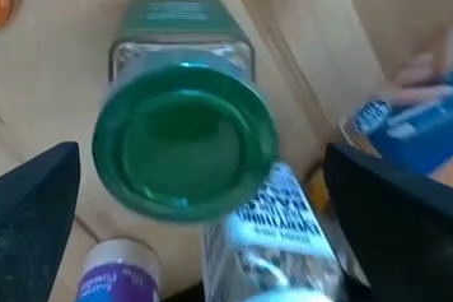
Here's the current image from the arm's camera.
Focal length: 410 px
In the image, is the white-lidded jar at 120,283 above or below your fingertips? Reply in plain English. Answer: In the image, the white-lidded jar at 120,283 is below the fingertips.
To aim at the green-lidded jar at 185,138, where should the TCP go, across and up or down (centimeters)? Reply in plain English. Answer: Jog 0.6 centimeters to the left and 1.0 centimeters up.
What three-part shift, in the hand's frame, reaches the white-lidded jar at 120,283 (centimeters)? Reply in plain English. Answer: 3.5 centimeters to the left, 11.3 centimeters down and 7.0 centimeters forward to get there.
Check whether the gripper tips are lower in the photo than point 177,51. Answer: Yes.
